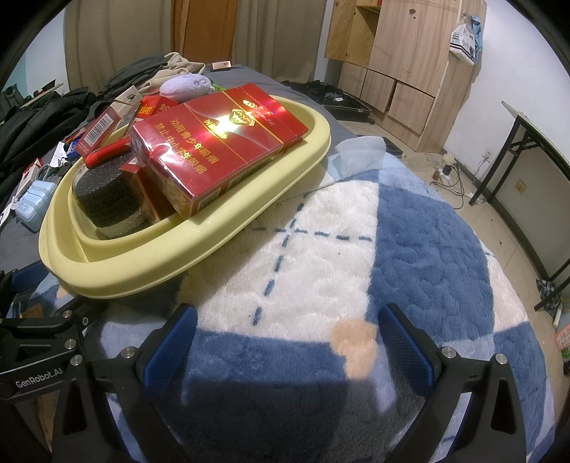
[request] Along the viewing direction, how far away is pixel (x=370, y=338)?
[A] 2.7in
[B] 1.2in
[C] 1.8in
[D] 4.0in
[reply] [D]
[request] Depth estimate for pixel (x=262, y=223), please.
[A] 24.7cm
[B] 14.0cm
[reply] [B]
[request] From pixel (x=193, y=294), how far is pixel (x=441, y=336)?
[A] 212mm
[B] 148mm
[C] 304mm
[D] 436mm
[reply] [B]
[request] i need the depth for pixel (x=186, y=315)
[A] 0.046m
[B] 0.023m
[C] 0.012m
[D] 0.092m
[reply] [D]
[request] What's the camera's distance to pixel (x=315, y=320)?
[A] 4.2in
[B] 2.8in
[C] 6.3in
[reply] [A]
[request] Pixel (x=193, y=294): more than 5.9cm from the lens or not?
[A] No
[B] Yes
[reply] [B]
